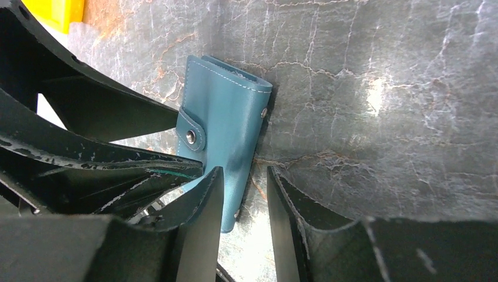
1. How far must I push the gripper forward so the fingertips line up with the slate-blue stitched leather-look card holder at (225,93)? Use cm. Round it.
About 3 centimetres along the axis.
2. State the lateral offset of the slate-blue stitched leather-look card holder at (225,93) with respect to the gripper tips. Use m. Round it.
0.01 metres left or so.
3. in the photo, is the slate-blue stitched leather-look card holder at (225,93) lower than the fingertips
No.
